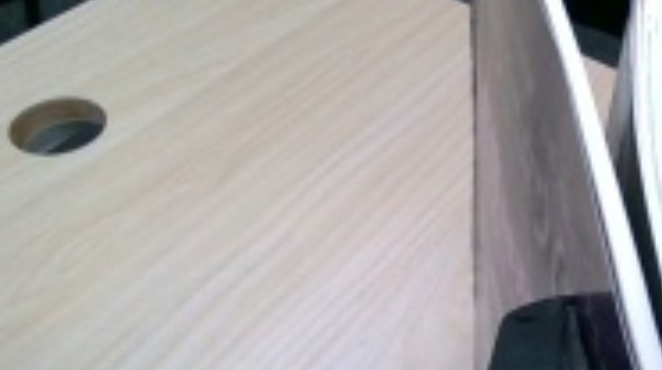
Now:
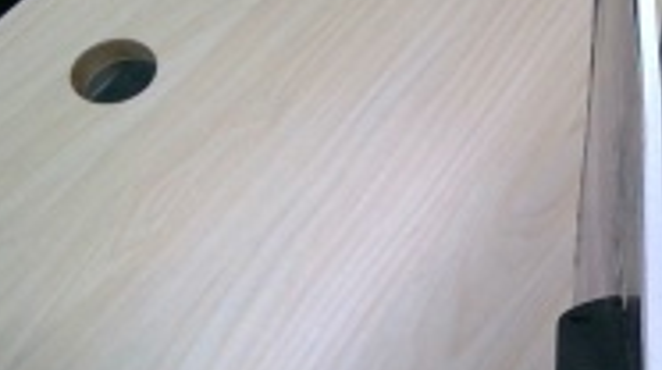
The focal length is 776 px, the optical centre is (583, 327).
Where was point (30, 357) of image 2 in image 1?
out of view
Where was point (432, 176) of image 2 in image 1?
[386, 242]
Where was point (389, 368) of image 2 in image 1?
out of view
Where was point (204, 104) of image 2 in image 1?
[149, 161]
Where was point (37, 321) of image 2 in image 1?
out of view
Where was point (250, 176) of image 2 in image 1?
[187, 231]
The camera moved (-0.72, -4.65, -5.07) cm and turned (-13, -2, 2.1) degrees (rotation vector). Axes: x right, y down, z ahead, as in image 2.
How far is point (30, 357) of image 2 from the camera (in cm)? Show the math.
Same point in image 1: out of view, so can't triangulate
Depth by eye ~ 39.0 cm
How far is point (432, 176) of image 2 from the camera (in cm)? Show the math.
Same point in image 1: (386, 242)
Lens distortion: small
Corrected for the turn = (386, 242) rotated by (13, 2, -2.1) degrees = (399, 65)
Disparity in y = 65 - 176 = -111 px
Pixels from centre = 65 - 327 = -262 px
Depth = (focal length * move down - pixels from centre * move ahead) / disparity = (776 * (-4.65) - (-262) * (-5.07)) / (-111) = (-3608.4 - 1328.34) / (-111) = -4936.74 / (-111) = 44.5 cm
